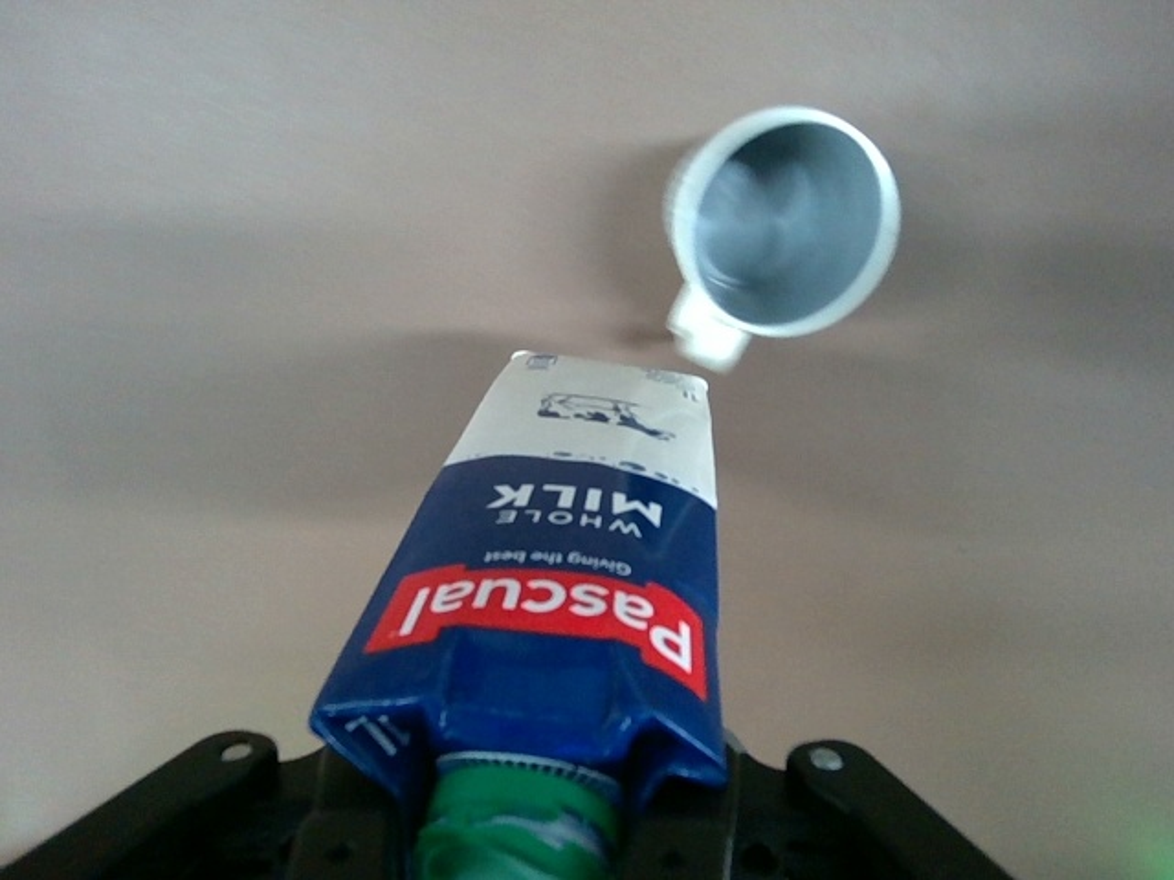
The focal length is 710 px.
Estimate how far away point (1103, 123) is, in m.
0.339
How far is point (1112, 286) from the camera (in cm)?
36.7
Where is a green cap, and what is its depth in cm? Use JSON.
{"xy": [503, 824], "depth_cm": 9.3}
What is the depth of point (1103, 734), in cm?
48.1
